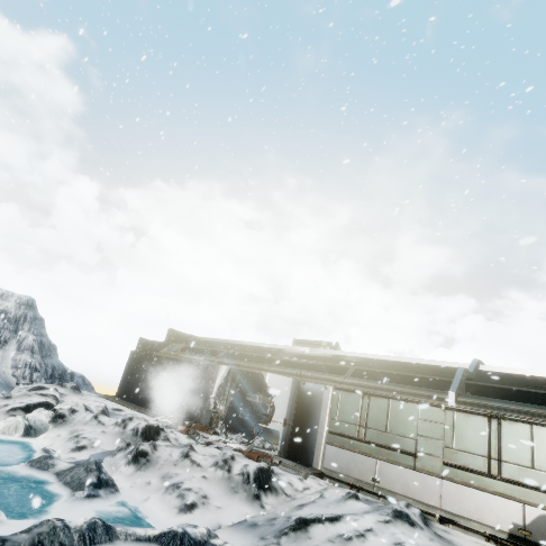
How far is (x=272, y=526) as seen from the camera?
7.81 metres

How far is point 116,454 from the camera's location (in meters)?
11.0

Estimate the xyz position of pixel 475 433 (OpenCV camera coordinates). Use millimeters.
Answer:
(5334, 4255, 9602)

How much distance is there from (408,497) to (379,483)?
2.81 feet

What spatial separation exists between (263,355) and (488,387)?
8.94 meters

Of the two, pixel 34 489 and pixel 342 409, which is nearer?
pixel 34 489

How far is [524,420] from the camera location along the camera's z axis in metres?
9.08

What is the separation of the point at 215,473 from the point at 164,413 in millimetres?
7289

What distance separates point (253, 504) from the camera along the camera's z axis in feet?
29.8

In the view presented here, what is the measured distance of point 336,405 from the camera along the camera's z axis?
12331mm

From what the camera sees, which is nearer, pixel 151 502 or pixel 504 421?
pixel 151 502

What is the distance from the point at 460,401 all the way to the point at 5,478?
39.6 feet

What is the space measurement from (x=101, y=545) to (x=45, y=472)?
4.06m

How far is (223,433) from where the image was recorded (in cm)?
1490

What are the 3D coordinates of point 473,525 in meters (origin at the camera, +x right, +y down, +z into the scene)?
(4.89, 6.19, 8.93)

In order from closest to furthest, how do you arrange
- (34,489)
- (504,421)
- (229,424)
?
1. (34,489)
2. (504,421)
3. (229,424)

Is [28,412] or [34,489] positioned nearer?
[34,489]

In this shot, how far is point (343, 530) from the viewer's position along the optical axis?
7267 mm

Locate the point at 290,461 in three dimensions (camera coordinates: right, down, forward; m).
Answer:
(0.59, 6.49, 12.41)

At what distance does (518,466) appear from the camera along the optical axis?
347 inches

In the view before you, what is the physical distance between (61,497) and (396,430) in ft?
29.1

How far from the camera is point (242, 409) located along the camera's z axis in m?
25.6

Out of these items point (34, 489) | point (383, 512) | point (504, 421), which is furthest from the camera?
point (504, 421)
